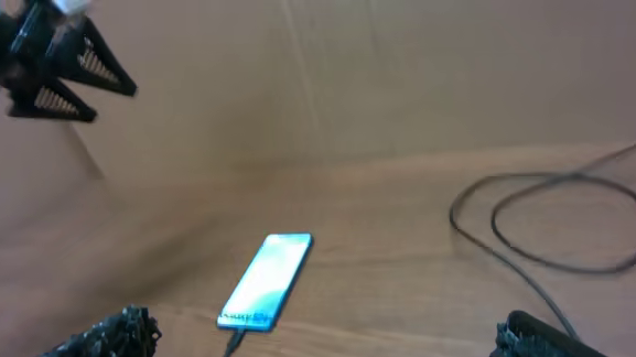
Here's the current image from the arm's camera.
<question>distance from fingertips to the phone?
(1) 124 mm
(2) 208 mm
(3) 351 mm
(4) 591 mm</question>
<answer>3</answer>
